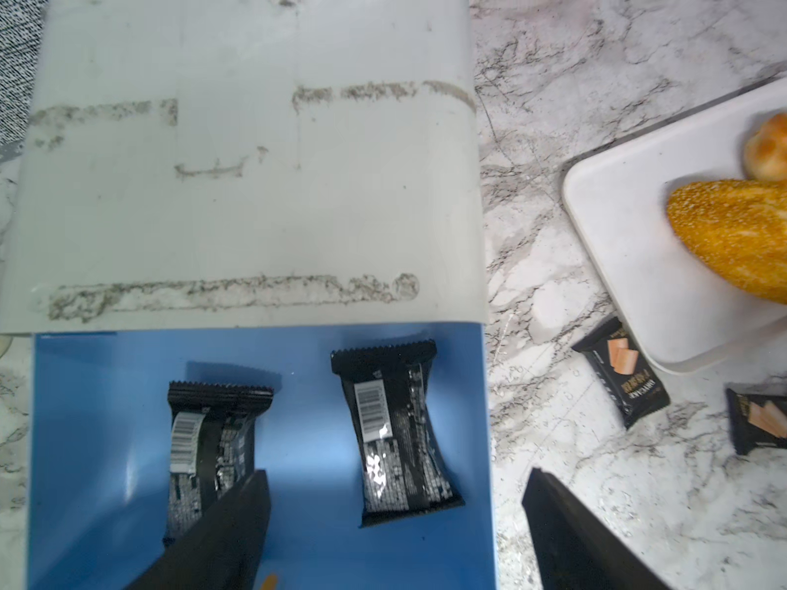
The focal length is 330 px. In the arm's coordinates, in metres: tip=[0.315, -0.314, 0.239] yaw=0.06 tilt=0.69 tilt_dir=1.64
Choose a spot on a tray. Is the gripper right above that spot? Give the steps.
Tray: pixel (694, 319)
Spot straight below the gripper: (393, 444)
Offset right in the image ≈ 0.288 m
Offset up in the image ≈ 0.082 m
Image right, in the arm's axes = (cos(yaw), sin(yaw)) = (cos(0.06), sin(0.06)) = (0.998, 0.060)
Image up, in the arm's axes = (-sin(yaw), cos(yaw)) = (-0.060, 0.998)
Move = offset right * image right + offset up * image up = 0.288 * (0.998, 0.060) + 0.082 * (-0.060, 0.998) = (0.283, 0.099) m
New position = tip + move = (0.315, -0.314) + (0.283, 0.099) = (0.598, -0.215) m
Length of the move = sqrt(0.283^2 + 0.099^2) = 0.300 m
Lined up (within 0.02 m)? 0.300 >= 0.02, so no
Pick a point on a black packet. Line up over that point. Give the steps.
Black packet: pixel (625, 372)
Spot straight below the gripper: (393, 444)
Offset right in the image ≈ 0.210 m
Offset up in the image ≈ 0.034 m
Image right, in the arm's axes = (cos(yaw), sin(yaw)) = (cos(0.06), sin(0.06)) = (0.998, 0.060)
Image up, in the arm's axes = (-sin(yaw), cos(yaw)) = (-0.060, 0.998)
Move = offset right * image right + offset up * image up = 0.210 * (0.998, 0.060) + 0.034 * (-0.060, 0.998) = (0.208, 0.047) m
New position = tip + move = (0.315, -0.314) + (0.208, 0.047) = (0.523, -0.267) m
Length of the move = sqrt(0.208^2 + 0.047^2) = 0.213 m
Lined up before the move (within 0.02 m)? 0.213 >= 0.02, so no
